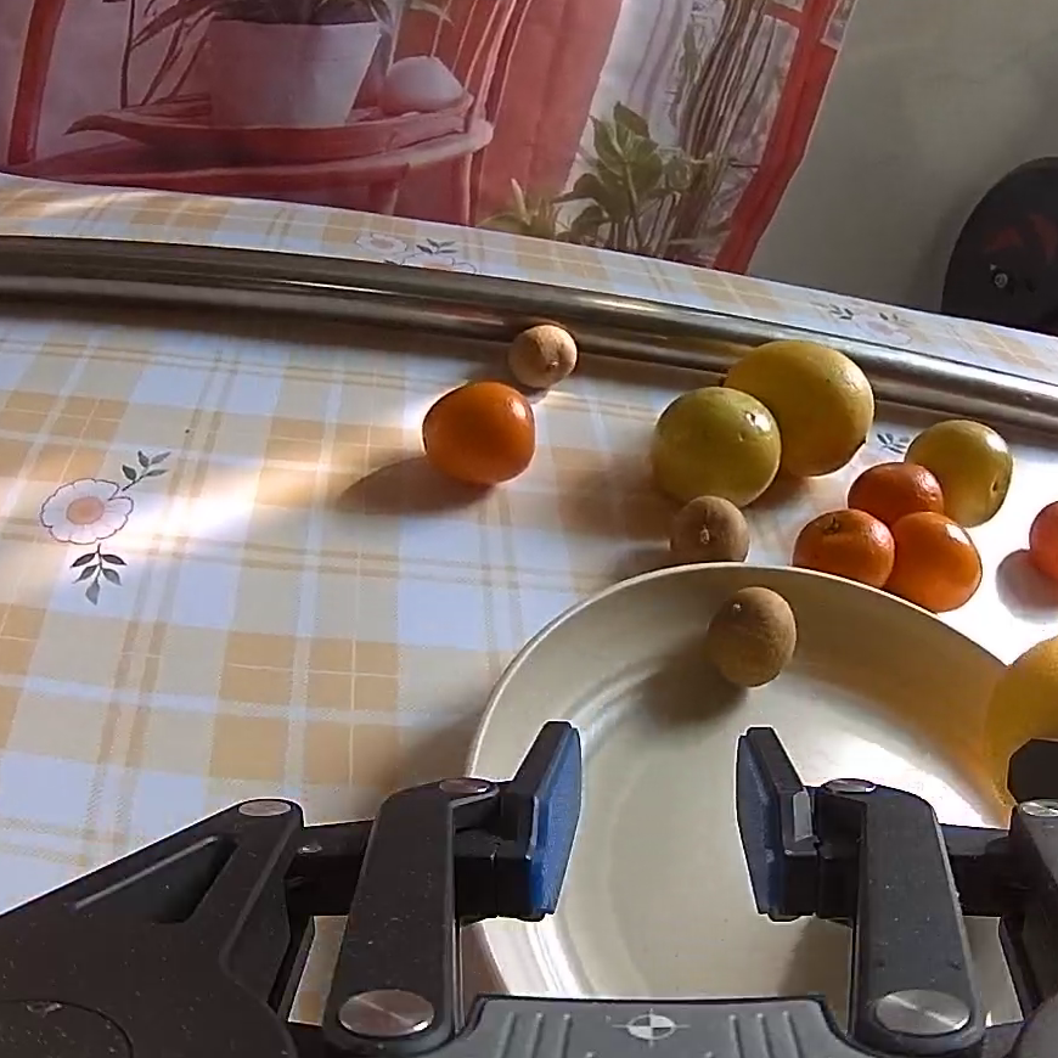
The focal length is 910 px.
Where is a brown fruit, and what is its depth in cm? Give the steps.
Location: (754, 637)
Edges: (722, 677), (782, 597)
Apparent size = √((782 - 722)² + (677 - 597)²) = 100 px
Actual size ≈ 2.8 cm
Distance = focal length × actual size / apparent size = 910 × 2.8 / 100 = 25.5 cm
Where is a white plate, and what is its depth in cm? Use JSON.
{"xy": [622, 680], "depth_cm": 24.5}
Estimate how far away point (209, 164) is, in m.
0.569
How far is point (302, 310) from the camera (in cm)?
34.9
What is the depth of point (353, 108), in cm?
62.1
